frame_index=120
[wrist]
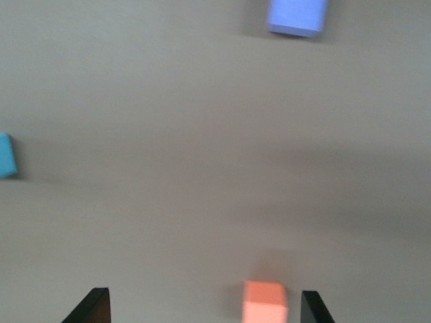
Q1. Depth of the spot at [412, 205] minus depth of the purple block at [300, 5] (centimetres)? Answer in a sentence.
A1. That's about 10.1 cm.

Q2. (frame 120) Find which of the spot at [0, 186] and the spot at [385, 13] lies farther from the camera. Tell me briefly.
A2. Probably the spot at [0, 186].

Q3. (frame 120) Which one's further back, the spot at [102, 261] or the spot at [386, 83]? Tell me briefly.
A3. Probably the spot at [102, 261].

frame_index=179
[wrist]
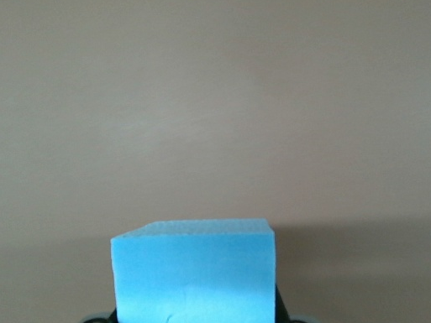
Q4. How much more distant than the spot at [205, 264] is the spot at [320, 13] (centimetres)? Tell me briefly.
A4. Estimated 18.0 cm.

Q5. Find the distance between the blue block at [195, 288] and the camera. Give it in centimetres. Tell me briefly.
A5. Approximately 11.0 cm.

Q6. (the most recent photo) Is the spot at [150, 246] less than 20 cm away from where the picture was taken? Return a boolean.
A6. true

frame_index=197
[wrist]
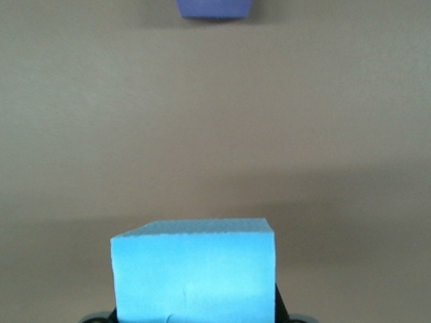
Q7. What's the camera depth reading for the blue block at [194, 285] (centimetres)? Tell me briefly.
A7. 10.9 cm or so.

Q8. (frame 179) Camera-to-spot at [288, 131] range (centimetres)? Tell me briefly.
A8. Maybe 28.7 cm.

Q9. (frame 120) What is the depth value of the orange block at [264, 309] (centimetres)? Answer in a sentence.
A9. That's 48.9 cm.

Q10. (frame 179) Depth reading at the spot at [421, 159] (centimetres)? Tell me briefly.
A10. Around 27.6 cm.

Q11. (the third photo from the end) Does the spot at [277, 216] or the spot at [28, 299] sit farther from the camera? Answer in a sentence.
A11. The more distant is the spot at [28, 299].

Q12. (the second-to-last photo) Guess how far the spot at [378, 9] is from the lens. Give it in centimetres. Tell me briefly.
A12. Estimated at 28.5 cm.

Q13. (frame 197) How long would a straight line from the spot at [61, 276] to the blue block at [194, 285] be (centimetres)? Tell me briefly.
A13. Best guess: 26.4 cm.

